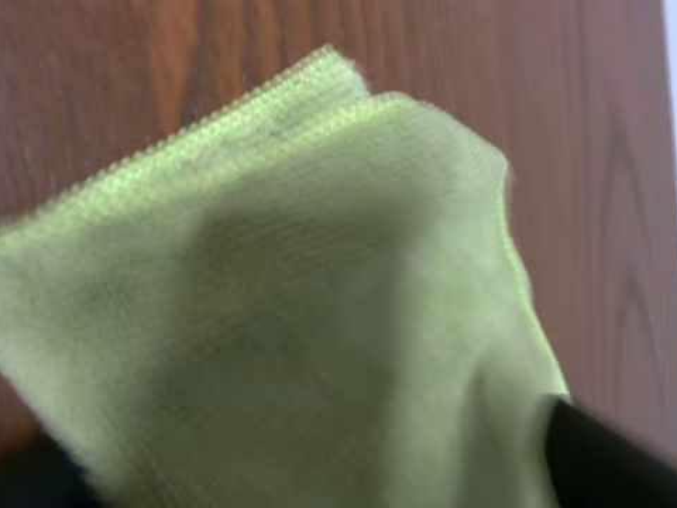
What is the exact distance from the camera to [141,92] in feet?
0.32

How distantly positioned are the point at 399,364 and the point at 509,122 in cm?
11.4

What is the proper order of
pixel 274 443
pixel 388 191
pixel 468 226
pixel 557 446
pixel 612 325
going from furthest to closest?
1. pixel 612 325
2. pixel 468 226
3. pixel 388 191
4. pixel 274 443
5. pixel 557 446

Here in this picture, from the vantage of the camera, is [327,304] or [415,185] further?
[415,185]

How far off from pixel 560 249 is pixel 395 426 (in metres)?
0.13

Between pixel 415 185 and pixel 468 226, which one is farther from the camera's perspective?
pixel 468 226

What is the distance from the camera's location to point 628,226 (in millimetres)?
257

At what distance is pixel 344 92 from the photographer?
5.18 inches

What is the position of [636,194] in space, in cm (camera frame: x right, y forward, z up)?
(17.4, 26.5, 3.5)

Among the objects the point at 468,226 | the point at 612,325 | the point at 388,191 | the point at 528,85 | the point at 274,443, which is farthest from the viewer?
the point at 612,325

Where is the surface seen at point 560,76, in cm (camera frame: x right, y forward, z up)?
(10.2, 21.0, 8.2)

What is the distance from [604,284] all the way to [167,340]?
0.23 m

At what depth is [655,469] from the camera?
0.06m

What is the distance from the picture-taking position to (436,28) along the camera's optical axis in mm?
157

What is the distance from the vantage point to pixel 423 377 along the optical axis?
0.442 ft

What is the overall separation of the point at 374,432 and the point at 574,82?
19.2 centimetres

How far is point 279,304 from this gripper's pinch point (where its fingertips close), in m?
0.03

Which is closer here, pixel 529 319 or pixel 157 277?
pixel 157 277

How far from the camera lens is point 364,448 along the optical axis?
120 millimetres

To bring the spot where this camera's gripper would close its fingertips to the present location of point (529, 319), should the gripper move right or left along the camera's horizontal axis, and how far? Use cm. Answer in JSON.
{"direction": "right", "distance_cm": 8.2}

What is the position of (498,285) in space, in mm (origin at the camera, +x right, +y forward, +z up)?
(61, 175, -12)

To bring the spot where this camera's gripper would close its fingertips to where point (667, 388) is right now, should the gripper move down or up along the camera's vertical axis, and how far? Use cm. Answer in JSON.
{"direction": "down", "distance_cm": 5.5}

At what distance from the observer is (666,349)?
0.30 m

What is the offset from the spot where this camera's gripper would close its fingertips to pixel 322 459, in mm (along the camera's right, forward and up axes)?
(-3, 18, -17)

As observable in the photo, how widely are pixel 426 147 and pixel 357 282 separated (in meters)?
0.05

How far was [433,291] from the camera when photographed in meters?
0.14

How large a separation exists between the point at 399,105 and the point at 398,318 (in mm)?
66
